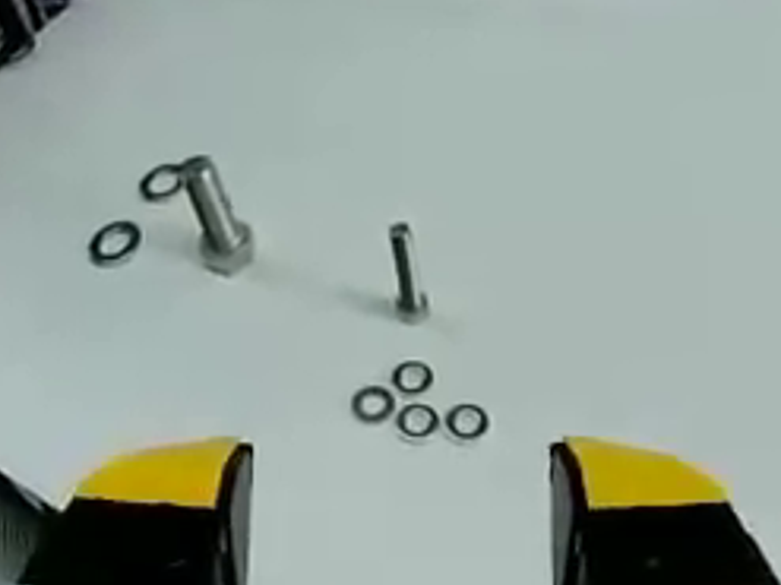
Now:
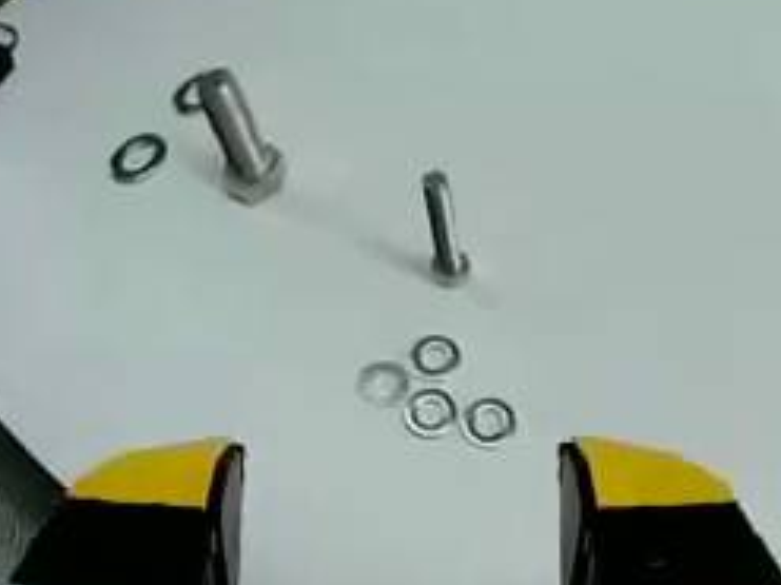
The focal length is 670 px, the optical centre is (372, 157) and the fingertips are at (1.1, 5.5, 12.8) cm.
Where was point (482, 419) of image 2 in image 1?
[461, 422]
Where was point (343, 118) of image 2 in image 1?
[307, 190]
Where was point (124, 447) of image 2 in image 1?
[132, 447]
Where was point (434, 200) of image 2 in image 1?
[400, 248]
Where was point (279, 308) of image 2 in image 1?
[269, 355]
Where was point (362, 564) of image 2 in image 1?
[377, 551]
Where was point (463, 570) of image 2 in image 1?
[464, 543]
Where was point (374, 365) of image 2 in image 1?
[363, 390]
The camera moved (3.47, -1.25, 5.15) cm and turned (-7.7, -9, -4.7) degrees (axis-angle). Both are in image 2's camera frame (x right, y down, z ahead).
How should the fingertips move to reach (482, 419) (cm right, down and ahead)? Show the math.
Same point in image 1: (461, 422)
Lens distortion: significant, but it mostly cancels in the depth
Corrected for the turn = (461, 422) rotated by (7.7, 9, 4.7) degrees = (546, 339)
Parallax in y = 339 − 419 = -80 px
Pixels from centre = 339 − 157 = 182 px
Depth = (focal length × move down − pixels from centre × move ahead) / parallax = (670 × (-1.25) − 182 × 5.15) / (-80) = (-837.5 − 937.3) / (-80) = -1774.8 / (-80) = 22.2 cm
Right of the camera ≈ 3.9 cm
Down from the camera ≈ 9.3 cm
Offset = (right, down, depth) − fingertips = (3.9, 9.3, 22.2) − (1.1, 5.5, 12.8) = (2.8, 3.8, 9.4) cm
If I closed now, would that point be between the fingertips? no
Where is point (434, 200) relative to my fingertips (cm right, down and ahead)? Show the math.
Same point in image 1: (400, 248)
Lens distortion: small
Corrected for the turn = (400, 248) rotated by (7.7, 9, 4.7) degrees = (502, 165)
Parallax in x = 502 − 434 = 68 px
Pixels from centre = 502 − 372 = 130 px
Depth = (focal length × move right − pixels from centre × move ahead) / parallax = (670 × 3.47 − 130 × 5.15) / 68 = (2324.9 − 669.5) / 68 = 1655.4 / 68 = 24.3 cm
Right of the camera = (x − centre x) × depth / focal length = (434 − 372) × 24.3 / 670 = 2.2 cm
Down from the camera = (y − centre y) × depth / focal length = (200 − 157) × 24.3 / 670 = 1.6 cm
Offset = (right, down, depth) − fingertips = (2.2, 1.6, 24.3) − (1.1, 5.5, 12.8) = (1.1, -3.9, 11.5) cm
If I closed now, would that point be between the fingertips? no
